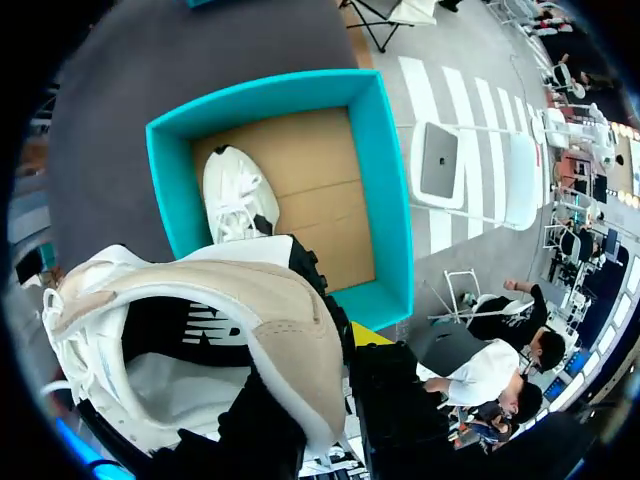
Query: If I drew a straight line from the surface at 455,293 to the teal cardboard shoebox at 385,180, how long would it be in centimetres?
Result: roughly 182.6 centimeters
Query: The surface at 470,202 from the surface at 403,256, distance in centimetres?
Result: roughly 154.5 centimeters
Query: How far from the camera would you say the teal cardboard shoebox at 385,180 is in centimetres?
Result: roughly 28.4 centimeters
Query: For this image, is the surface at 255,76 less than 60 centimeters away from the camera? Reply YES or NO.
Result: YES
